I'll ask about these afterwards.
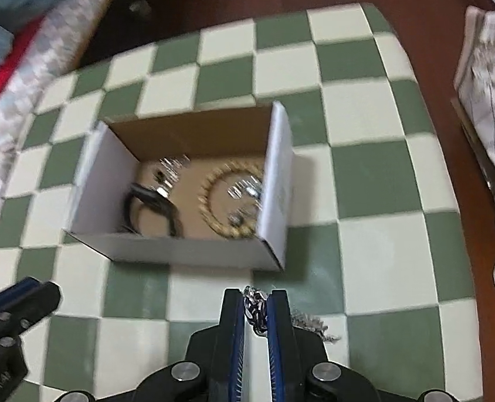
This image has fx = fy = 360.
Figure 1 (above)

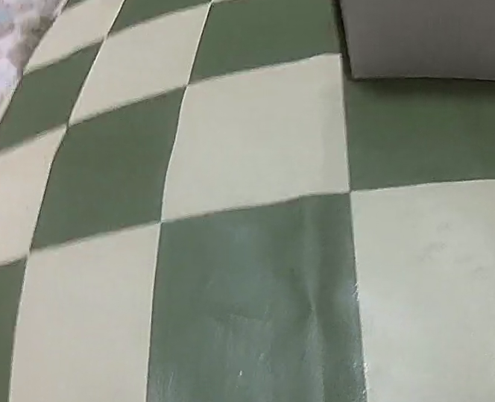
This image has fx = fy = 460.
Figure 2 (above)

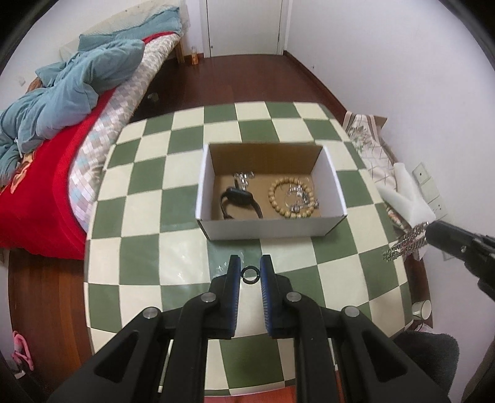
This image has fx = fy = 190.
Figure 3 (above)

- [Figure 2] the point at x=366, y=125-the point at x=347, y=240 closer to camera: The point at x=347, y=240
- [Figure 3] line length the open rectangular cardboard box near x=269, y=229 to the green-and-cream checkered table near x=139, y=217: 21.5cm
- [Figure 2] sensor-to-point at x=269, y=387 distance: 13.5cm
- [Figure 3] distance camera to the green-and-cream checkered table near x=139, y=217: 28.2cm
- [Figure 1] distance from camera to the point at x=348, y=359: 25.1cm
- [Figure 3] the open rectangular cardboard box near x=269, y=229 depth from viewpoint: 23.9cm
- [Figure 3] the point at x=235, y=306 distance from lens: 7.9cm
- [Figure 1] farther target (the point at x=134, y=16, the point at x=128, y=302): The point at x=134, y=16
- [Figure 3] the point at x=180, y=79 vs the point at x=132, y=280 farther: The point at x=180, y=79
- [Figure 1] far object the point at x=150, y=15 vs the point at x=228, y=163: The point at x=150, y=15
